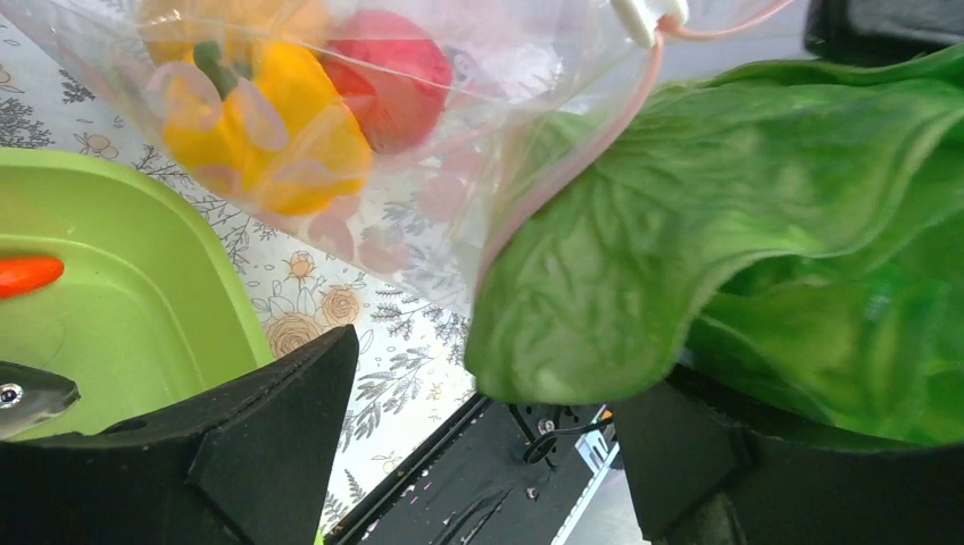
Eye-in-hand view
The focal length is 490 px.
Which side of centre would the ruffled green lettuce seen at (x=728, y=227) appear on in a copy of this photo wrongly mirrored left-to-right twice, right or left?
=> Right
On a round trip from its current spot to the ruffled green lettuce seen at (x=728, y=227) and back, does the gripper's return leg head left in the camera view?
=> Yes
